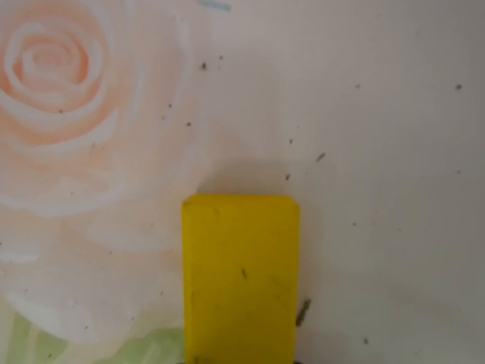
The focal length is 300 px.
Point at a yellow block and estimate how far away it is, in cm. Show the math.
Location: (240, 231)
Edge pixels: (185, 327), (295, 327)
Span in the image = 295 − 185 = 110 px
Real span ≈ 3.3 cm
Distance = focal length × real span ÷ span in the image = 300 × 3.3 ÷ 110 = 9.0 cm
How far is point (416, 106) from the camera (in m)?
0.088
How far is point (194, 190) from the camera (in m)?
0.093
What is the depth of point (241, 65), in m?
0.086
